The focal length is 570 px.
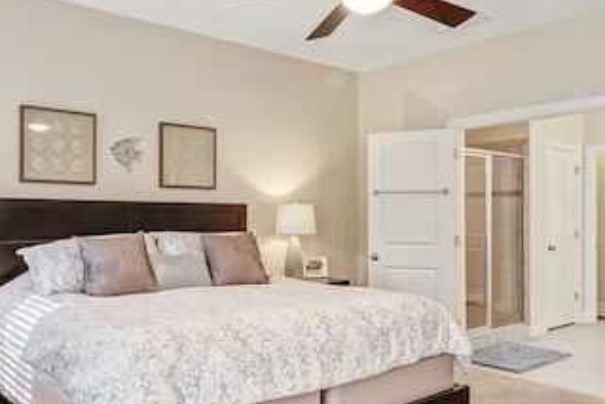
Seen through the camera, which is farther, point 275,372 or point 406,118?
point 406,118

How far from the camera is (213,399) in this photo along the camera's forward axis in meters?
2.11

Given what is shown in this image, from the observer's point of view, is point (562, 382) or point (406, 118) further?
point (406, 118)

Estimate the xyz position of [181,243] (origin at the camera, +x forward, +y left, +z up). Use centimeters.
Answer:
(376, 82, -28)

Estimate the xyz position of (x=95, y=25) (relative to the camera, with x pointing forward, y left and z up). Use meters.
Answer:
(4.08, 1.51, 1.27)

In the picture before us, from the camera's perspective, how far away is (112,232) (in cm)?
405

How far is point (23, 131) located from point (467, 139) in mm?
4498

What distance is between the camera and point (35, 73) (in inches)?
149

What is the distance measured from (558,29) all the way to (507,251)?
2523 millimetres

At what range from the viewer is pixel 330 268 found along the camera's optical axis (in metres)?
5.78

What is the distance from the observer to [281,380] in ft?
7.63

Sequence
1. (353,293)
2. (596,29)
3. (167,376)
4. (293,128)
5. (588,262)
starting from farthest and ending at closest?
(588,262)
(293,128)
(596,29)
(353,293)
(167,376)

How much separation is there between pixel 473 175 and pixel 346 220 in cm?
137

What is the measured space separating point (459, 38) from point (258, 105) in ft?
5.97

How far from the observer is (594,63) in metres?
4.33

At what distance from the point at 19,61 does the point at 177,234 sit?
1556 mm

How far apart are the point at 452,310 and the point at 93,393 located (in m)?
3.67

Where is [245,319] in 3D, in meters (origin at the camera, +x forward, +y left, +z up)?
(2.40, 0.25, -0.50)

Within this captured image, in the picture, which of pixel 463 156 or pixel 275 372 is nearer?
pixel 275 372

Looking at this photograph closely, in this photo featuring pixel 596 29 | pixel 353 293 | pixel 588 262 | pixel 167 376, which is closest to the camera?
pixel 167 376

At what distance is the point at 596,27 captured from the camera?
14.2ft

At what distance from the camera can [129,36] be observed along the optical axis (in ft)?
14.0

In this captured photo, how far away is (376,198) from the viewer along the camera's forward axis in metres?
5.46
